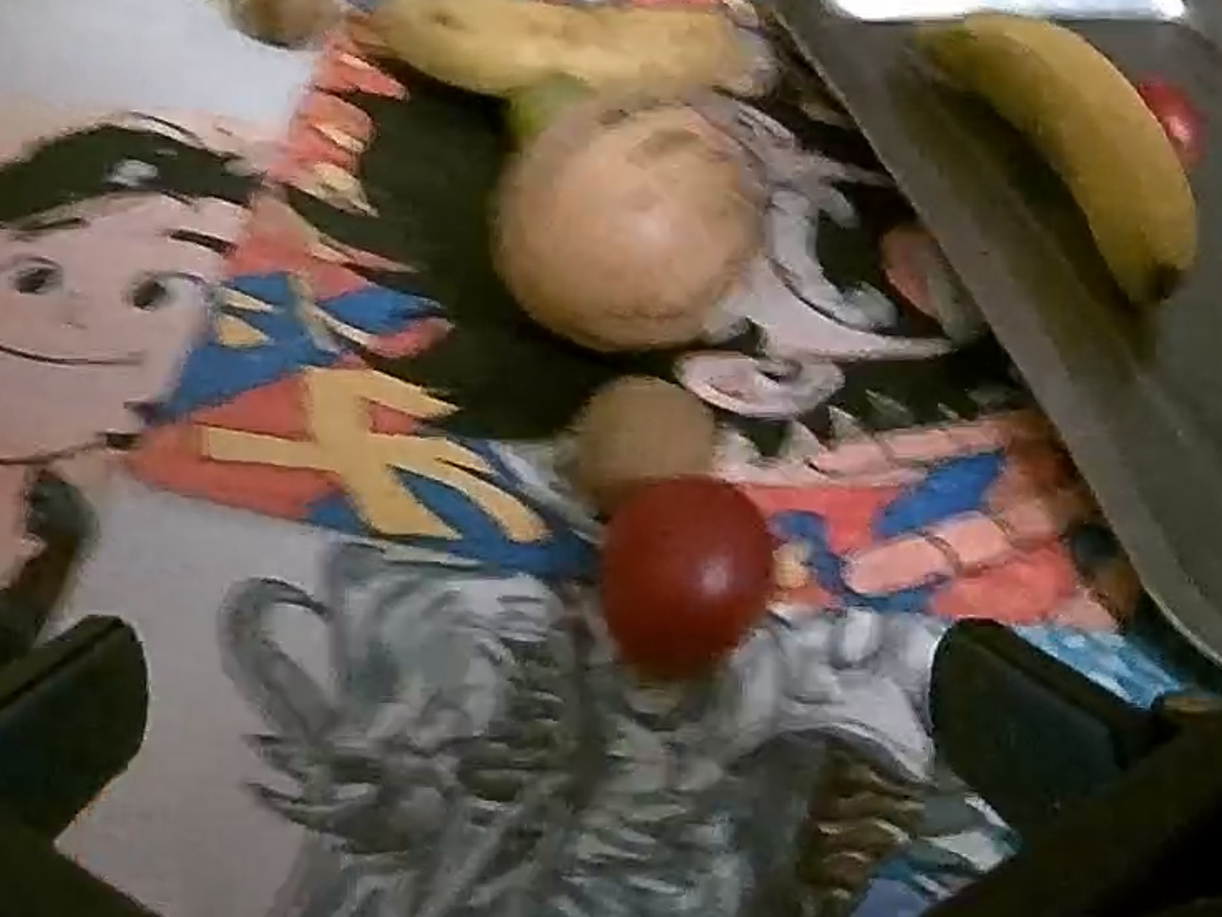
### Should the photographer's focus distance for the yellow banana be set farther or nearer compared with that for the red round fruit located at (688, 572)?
farther

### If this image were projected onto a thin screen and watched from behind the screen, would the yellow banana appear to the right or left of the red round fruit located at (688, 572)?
left

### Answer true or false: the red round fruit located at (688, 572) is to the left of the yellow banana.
true

